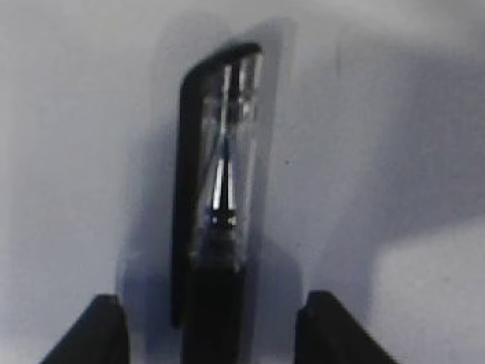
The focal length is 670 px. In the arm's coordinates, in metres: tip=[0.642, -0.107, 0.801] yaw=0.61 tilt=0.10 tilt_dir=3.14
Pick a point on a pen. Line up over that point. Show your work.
Pen: pixel (217, 267)
Where the gripper would land: (206, 312)
Offset right in the picture ≈ 0.002 m
Offset up in the picture ≈ 0.010 m
Picture right, in the arm's axes = (cos(yaw), sin(yaw)) = (cos(0.61), sin(0.61)) = (0.820, 0.573)
Picture up, in the arm's axes = (-sin(yaw), cos(yaw)) = (-0.573, 0.820)
Move = offset right * picture right + offset up * picture up = 0.002 * (0.820, 0.573) + 0.010 * (-0.573, 0.820) = (-0.004, 0.009) m
Goal = tip + move = (0.642, -0.107) + (-0.004, 0.009) = (0.638, -0.098) m
Length of the move = sqrt((-0.004)^2 + 0.009^2) = 0.010 m
Lined up to begin with (within 0.02 m)? 0.010 < 0.02, so yes
